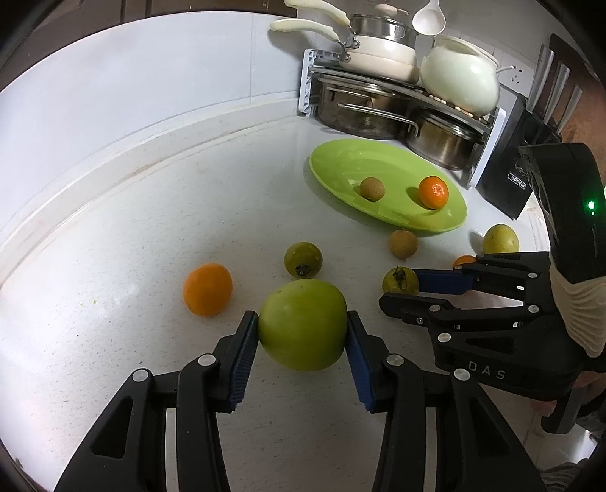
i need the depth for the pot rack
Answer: 28.1cm
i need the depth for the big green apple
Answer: 9.8cm
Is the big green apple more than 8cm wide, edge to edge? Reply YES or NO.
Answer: NO
